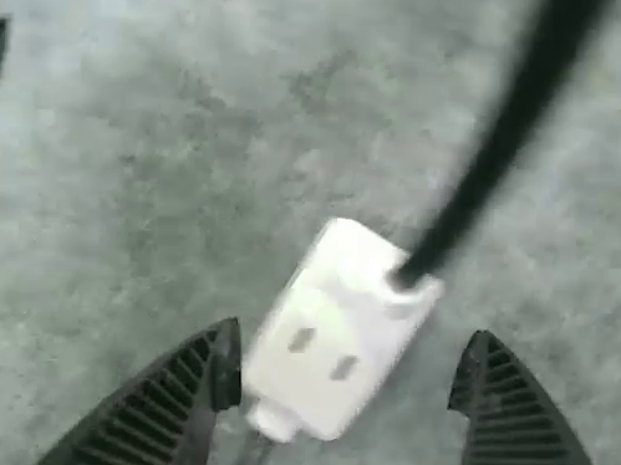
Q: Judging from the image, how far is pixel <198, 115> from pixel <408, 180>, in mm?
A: 62 millimeters
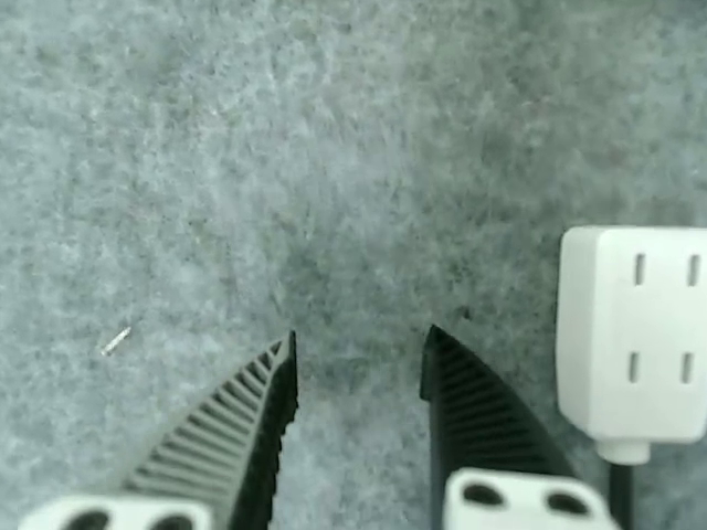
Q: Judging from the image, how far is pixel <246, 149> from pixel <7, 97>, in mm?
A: 60 millimeters
